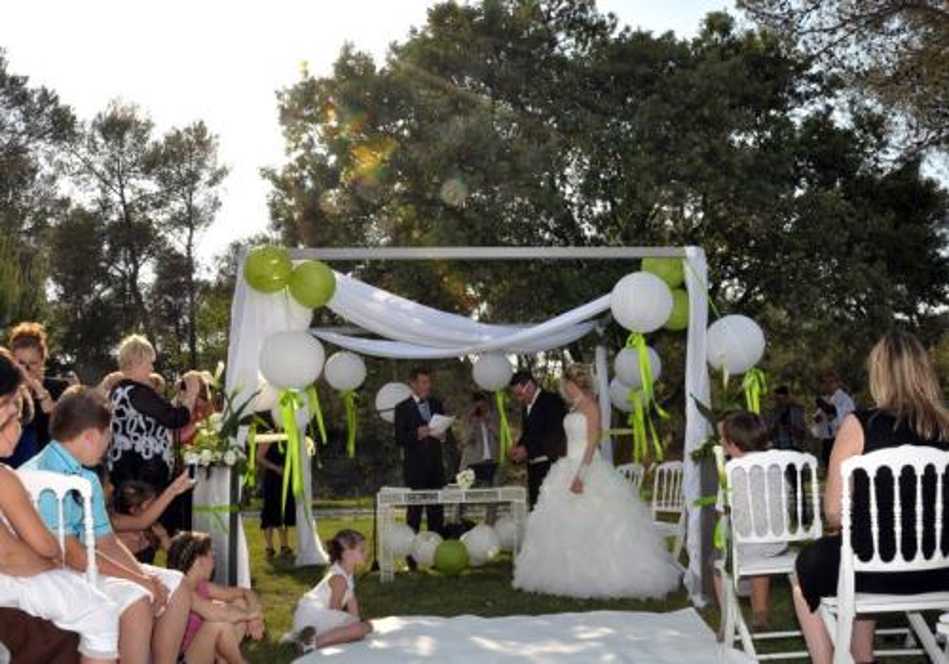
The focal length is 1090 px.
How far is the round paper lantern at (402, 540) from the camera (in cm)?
904.7
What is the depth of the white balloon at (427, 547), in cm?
904.7
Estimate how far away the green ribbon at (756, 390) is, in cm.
755.9
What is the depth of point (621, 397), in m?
10.92
